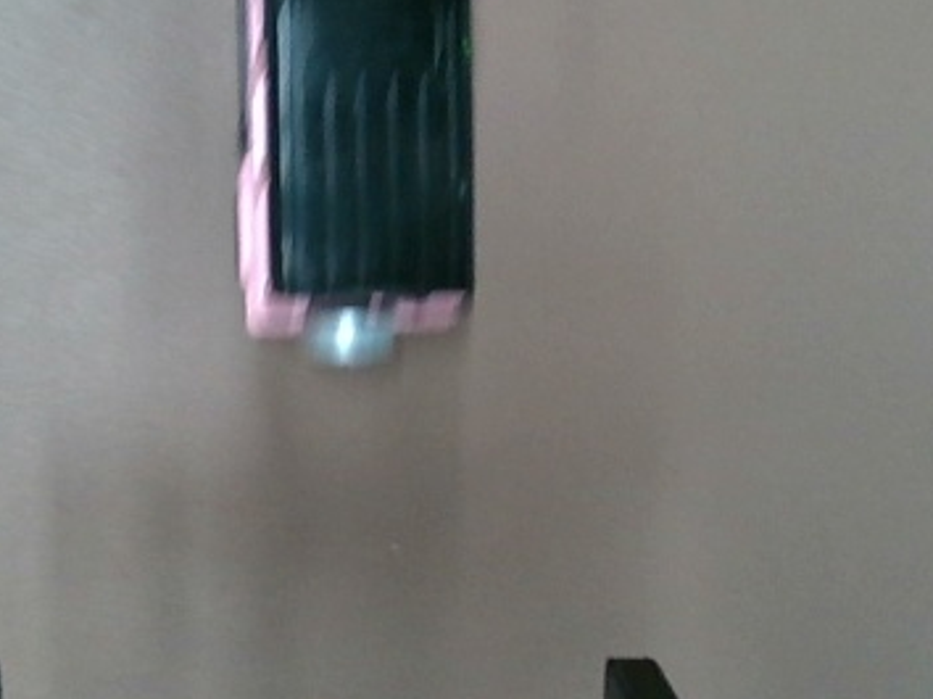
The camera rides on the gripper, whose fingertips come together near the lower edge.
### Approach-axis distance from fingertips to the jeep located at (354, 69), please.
4.9cm more.

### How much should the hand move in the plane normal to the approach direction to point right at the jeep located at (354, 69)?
Shift 0.7cm to the right and 10.3cm up.

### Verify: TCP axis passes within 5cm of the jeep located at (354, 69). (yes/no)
no

